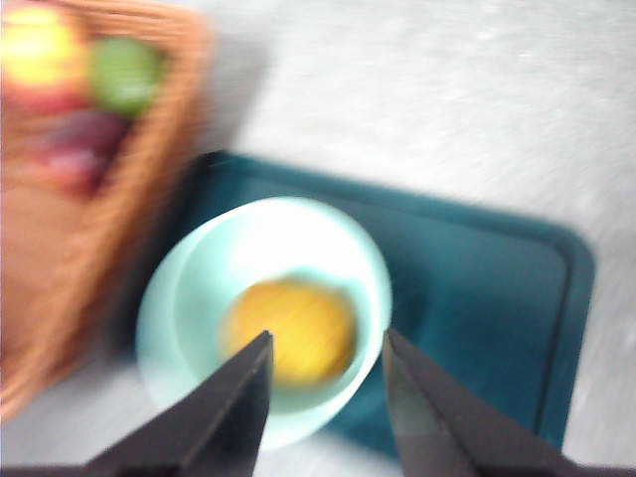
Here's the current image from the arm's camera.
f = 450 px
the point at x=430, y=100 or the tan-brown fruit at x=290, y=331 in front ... tan-brown fruit at x=290, y=331
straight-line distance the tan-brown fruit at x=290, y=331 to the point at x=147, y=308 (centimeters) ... 12
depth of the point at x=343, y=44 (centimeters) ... 33
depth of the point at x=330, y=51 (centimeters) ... 34
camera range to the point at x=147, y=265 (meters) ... 0.31
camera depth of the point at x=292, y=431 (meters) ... 0.21
